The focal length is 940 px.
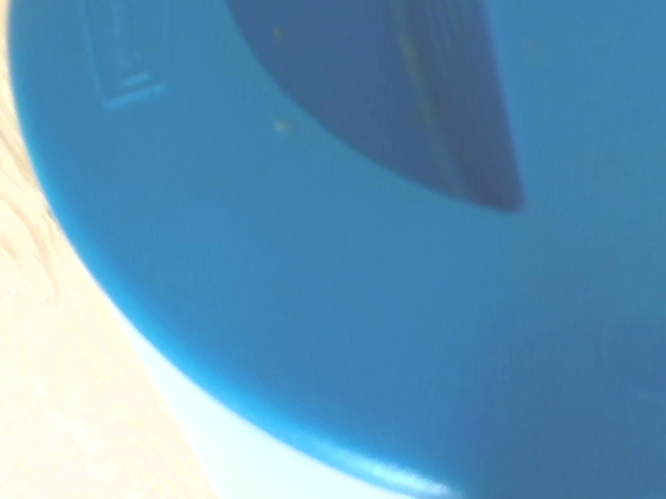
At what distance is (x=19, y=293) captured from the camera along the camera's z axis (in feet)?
1.20

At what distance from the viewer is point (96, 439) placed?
16.21 inches

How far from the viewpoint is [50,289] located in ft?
1.20

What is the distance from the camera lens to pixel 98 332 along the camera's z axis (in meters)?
0.38

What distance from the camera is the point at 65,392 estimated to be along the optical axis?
39.6cm

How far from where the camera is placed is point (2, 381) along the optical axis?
1.274ft

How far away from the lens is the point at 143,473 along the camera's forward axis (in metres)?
0.42
